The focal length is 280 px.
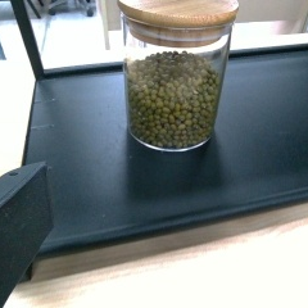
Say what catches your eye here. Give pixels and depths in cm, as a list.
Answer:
- green-bean jar [173, 77]: 15.6 cm

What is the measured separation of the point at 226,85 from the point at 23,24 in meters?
0.18

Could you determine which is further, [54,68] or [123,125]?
[54,68]

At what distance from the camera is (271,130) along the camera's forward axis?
20.3 centimetres

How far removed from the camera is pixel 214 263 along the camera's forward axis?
0.14 metres

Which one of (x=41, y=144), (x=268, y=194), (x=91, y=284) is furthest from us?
(x=41, y=144)

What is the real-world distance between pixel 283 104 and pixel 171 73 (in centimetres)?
12.4

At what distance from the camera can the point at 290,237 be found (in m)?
0.15

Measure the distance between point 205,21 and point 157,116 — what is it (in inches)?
2.39

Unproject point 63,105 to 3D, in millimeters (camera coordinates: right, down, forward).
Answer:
(-73, -39, 229)

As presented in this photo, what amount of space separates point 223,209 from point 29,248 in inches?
3.98

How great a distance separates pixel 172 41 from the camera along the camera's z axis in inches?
5.58

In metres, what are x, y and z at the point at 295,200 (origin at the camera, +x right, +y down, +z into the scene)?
(0.080, 0.026, 0.154)

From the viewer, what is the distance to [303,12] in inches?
61.83

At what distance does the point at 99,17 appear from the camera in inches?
106.12

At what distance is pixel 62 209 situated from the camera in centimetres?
15.1

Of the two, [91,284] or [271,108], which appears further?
[271,108]

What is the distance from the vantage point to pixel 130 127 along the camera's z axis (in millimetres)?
198
